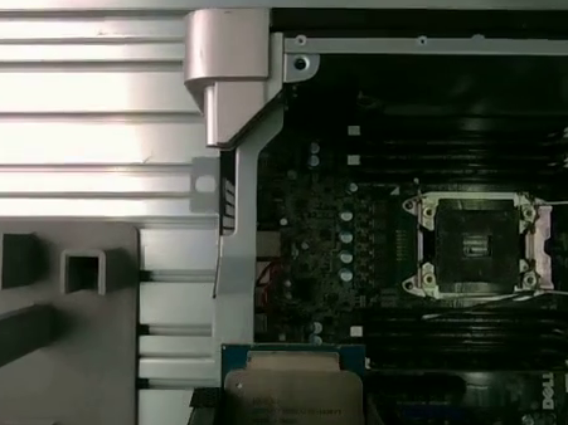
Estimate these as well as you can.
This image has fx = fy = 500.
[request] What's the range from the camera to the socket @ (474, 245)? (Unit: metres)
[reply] Around 0.351 m.
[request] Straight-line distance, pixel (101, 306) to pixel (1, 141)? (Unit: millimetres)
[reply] Just about 148 mm.
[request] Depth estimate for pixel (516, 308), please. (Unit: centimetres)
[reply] Depth: 35.1 cm.
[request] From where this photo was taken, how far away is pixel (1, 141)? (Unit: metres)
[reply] The depth is 0.370 m.
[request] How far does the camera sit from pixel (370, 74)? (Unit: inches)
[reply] It's roughly 9.8 in from the lens.
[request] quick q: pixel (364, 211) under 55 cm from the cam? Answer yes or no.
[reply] Yes
